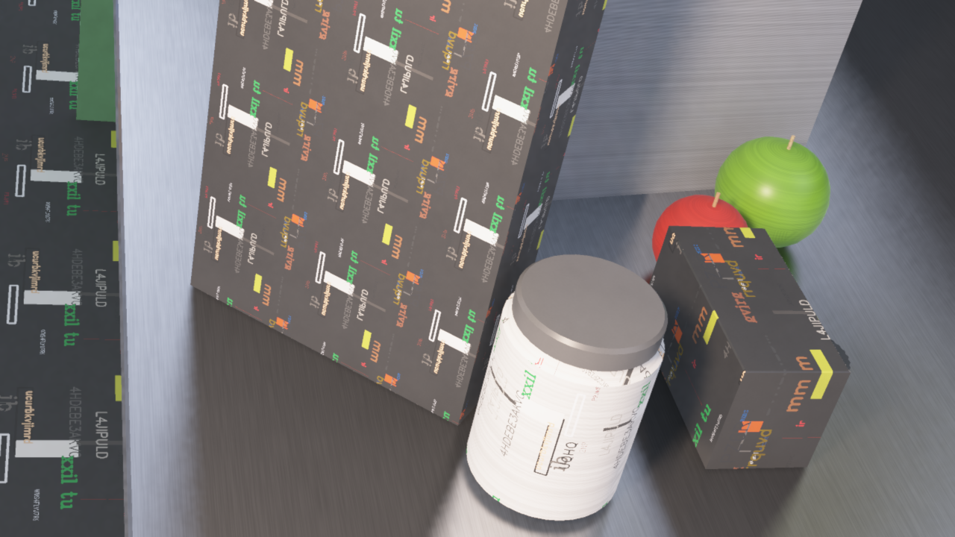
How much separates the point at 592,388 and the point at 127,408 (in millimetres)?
253

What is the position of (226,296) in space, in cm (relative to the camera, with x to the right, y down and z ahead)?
(-14.7, 1.6, 87.2)

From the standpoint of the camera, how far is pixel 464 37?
27.90 inches

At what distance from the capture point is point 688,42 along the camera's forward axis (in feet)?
3.238

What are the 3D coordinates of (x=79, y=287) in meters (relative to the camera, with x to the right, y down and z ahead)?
(-0.582, 0.028, 2.179)

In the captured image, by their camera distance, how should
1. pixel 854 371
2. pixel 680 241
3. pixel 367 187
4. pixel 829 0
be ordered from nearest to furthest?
pixel 367 187
pixel 680 241
pixel 854 371
pixel 829 0

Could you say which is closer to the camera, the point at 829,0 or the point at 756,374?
the point at 756,374

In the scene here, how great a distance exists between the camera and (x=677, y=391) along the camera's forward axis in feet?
2.890

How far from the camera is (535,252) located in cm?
81.6

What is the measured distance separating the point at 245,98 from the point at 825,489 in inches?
15.46

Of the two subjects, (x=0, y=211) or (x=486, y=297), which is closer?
(x=486, y=297)

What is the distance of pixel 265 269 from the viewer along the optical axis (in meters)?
0.846

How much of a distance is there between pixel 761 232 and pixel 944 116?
1.364 feet

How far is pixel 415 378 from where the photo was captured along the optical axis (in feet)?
2.720

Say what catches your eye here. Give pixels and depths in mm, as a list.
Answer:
- box [744, 349]: 814 mm

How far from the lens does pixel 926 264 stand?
3.479 ft

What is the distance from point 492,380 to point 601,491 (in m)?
0.085

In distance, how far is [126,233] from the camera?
2.987ft
